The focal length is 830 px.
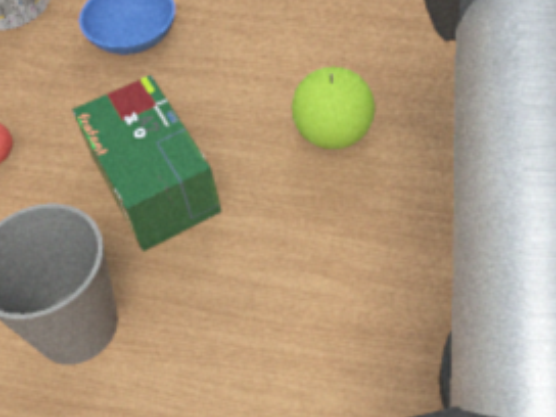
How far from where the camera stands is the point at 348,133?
0.688 m

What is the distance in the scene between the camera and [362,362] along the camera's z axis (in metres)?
0.621

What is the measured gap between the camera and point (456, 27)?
395 millimetres

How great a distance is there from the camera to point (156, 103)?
0.689 meters

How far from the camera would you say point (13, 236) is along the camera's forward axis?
604mm

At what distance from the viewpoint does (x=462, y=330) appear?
337mm

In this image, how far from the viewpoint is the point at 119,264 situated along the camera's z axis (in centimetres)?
68.5

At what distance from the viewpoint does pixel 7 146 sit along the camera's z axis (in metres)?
0.732

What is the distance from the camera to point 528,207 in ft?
1.087
